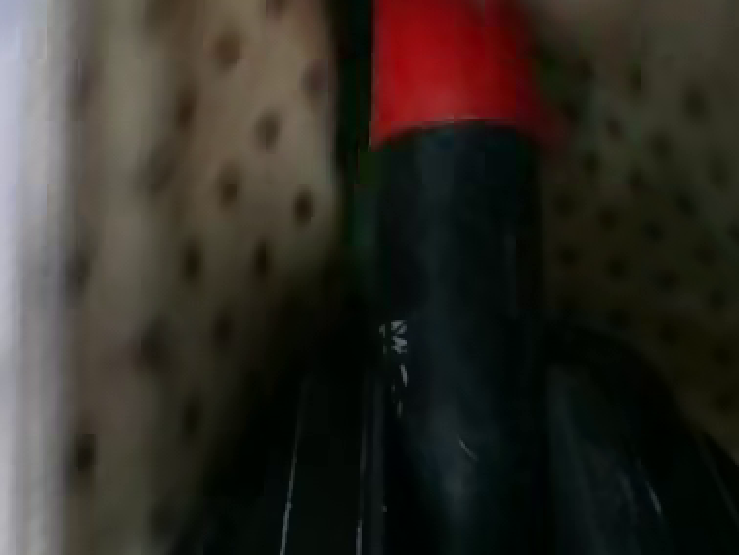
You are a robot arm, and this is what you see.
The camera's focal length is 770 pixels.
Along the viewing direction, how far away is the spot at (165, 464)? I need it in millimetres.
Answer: 68 millimetres.
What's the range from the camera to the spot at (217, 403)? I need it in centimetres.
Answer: 7.5 centimetres.
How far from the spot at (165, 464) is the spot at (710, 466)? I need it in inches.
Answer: 1.9 inches.
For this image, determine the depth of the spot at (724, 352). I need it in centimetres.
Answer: 9.9 centimetres.
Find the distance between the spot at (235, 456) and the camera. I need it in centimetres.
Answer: 7.4 centimetres.
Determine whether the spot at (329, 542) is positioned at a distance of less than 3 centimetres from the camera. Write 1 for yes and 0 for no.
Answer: 0
